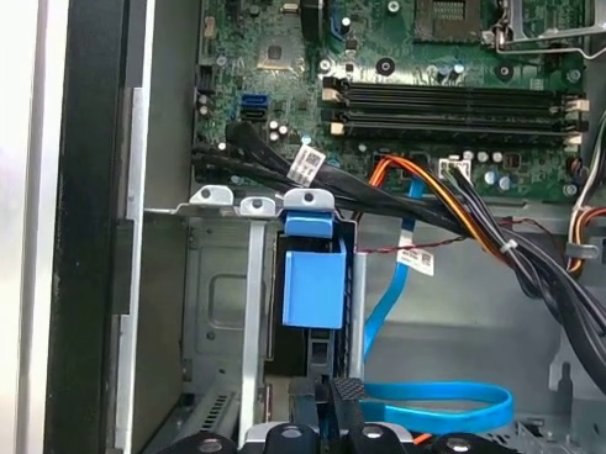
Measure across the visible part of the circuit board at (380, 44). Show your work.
Real size ≈ 23.6 cm
Edge pixels: (203, 34), (575, 56)
Apparent size = √((575 − 203)² + (56 − 34)²) = 373 px
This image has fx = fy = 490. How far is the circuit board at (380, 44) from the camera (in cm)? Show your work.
Depth = focal length × real size ÷ apparent size = 490 × 23.6 ÷ 373 = 31.0 cm
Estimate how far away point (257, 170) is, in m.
0.258
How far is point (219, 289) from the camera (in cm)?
32.8
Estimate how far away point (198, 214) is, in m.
0.188
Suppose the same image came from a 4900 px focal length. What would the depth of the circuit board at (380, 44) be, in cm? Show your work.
Depth = focal length × real size ÷ apparent size = 4900 × 23.6 ÷ 373 = 310.0 cm
